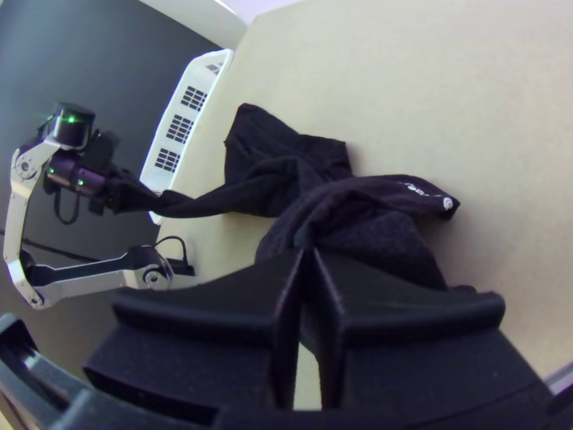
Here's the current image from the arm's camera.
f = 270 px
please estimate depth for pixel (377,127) 31.0 cm
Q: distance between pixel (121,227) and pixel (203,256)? 115.2 cm
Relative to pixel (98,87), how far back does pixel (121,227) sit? 27.6 cm
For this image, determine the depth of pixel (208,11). 97.6 cm
